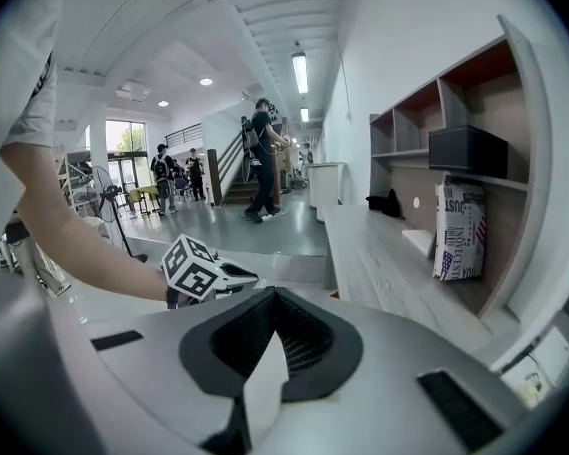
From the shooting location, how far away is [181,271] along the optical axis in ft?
0.641

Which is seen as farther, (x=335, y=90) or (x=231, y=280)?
(x=335, y=90)

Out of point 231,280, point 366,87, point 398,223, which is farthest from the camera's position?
point 366,87

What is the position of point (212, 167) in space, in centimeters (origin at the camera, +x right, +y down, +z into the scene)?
(-161.4, -133.3, 302.9)

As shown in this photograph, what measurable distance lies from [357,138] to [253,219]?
1.732 m

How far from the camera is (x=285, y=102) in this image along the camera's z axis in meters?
3.340

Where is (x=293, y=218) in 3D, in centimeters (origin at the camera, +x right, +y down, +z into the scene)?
(13.6, -13.4, 226.1)

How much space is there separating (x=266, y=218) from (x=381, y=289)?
2046 mm

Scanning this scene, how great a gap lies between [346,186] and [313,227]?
860 mm

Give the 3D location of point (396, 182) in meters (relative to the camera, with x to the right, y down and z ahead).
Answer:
(0.677, -0.258, 0.776)

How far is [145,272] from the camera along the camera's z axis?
0.684ft

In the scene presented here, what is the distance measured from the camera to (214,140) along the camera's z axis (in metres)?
3.037

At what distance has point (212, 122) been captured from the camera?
9.534 feet

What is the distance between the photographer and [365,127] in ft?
3.741

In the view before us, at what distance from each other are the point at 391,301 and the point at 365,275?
4.00 inches

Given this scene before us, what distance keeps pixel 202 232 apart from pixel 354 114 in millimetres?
2411

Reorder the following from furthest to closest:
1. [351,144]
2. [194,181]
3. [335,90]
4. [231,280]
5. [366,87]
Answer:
[194,181] > [335,90] > [351,144] > [366,87] > [231,280]

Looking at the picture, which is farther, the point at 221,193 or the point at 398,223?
the point at 221,193

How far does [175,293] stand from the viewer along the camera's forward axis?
0.223 metres

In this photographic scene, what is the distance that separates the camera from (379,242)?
1.743 ft

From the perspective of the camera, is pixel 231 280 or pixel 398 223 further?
pixel 398 223

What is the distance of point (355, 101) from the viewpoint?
1.221 metres

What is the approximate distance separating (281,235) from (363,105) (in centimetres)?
157.4
